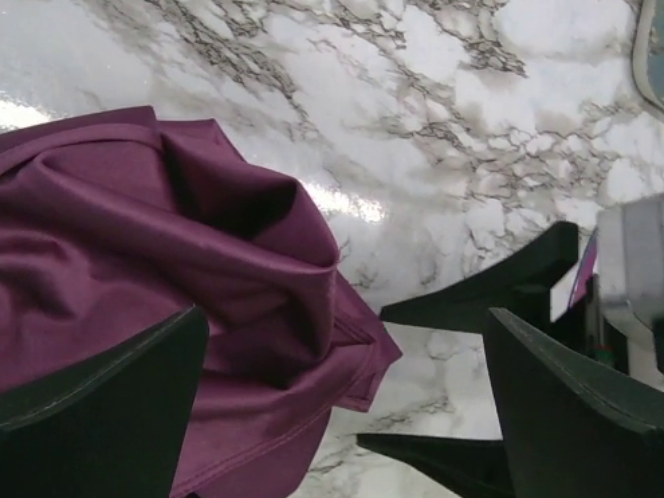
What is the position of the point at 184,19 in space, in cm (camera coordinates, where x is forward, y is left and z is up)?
(27.3, 7.5, 11.7)

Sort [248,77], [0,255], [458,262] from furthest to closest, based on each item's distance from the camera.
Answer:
1. [458,262]
2. [248,77]
3. [0,255]

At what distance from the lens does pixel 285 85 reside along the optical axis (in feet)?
0.999

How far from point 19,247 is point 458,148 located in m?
0.278

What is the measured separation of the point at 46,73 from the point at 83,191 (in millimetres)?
83

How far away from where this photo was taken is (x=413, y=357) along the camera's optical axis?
14.74 inches

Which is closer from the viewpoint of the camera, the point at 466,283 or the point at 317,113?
the point at 466,283

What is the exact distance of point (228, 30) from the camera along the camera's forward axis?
285mm

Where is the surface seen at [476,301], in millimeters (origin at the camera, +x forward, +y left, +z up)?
(265, -74, -27)

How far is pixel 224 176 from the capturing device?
8.81 inches

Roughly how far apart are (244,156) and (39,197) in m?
0.118

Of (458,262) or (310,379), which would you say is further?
(458,262)

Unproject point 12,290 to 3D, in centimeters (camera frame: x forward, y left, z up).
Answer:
(22.8, 13.4, -1.8)

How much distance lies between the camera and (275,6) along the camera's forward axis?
29.7cm

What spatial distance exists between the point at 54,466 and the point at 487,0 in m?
0.398

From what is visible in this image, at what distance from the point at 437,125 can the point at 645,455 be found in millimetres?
325

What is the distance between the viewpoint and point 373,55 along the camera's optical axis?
33.3 centimetres

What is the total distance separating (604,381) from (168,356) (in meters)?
0.093

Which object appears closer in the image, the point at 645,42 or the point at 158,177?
the point at 158,177

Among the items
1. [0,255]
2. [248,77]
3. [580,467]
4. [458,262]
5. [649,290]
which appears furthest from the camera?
[458,262]

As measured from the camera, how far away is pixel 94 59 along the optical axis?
254mm

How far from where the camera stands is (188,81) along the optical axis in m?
0.277

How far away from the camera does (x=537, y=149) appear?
0.421 metres
